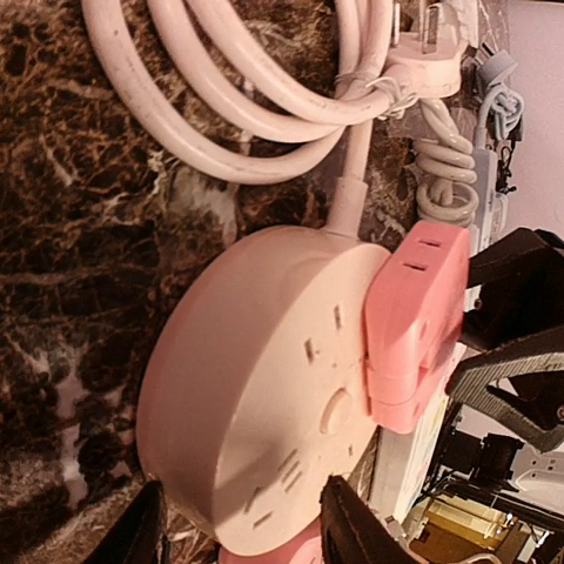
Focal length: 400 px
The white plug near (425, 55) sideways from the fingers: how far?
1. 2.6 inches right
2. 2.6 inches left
1
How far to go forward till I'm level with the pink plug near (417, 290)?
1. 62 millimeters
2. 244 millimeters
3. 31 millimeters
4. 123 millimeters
3
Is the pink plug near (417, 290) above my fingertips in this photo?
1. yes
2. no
1
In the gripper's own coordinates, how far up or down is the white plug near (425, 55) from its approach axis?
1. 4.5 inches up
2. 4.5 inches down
1
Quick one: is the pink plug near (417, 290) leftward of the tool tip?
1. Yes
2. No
2
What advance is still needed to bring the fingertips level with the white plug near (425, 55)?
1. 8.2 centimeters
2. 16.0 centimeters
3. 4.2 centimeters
1
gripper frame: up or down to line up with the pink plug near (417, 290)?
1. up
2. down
1
